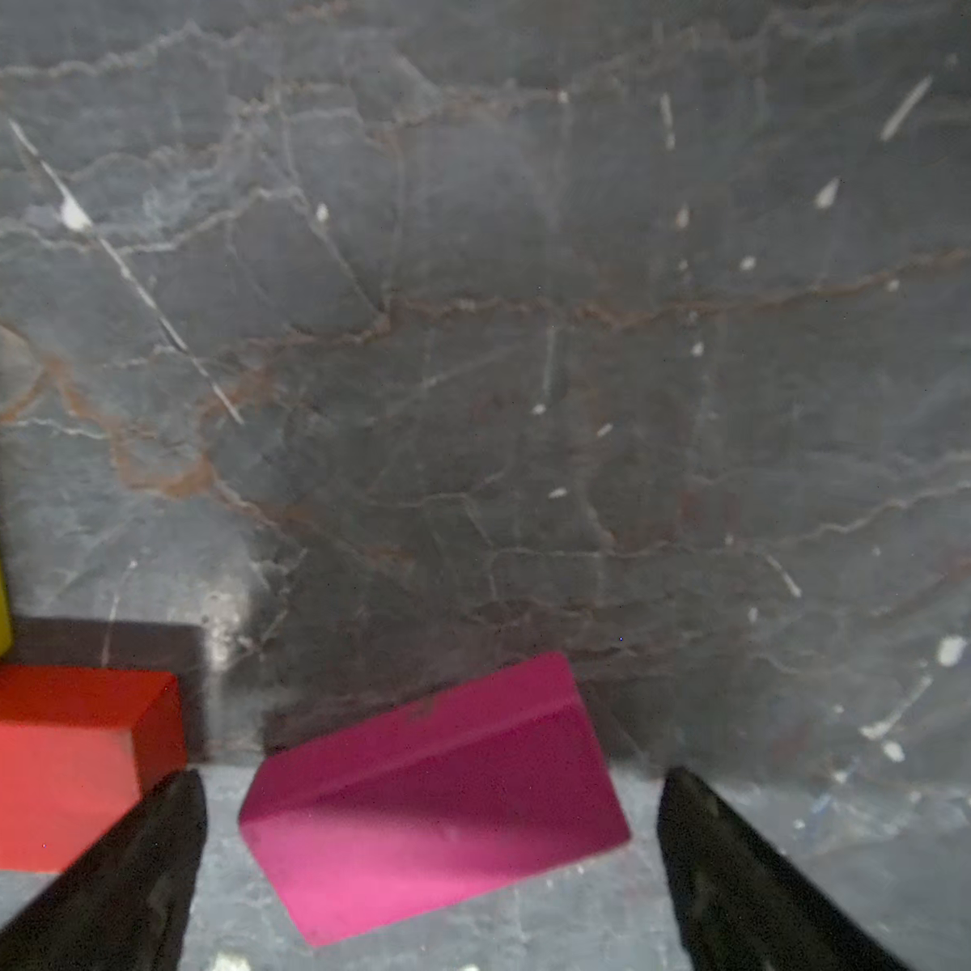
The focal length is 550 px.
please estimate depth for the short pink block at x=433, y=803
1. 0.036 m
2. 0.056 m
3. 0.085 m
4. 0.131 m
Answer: 3.
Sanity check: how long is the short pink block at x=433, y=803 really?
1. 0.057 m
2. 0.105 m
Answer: 1.
